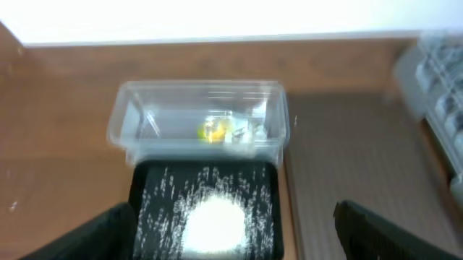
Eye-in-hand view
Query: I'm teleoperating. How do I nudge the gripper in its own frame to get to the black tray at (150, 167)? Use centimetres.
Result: The TCP reaches the black tray at (150, 167) after a tool-frame translation of 17.1 centimetres left, 20.7 centimetres down and 32.7 centimetres forward.
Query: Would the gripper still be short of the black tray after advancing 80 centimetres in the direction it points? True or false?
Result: False.
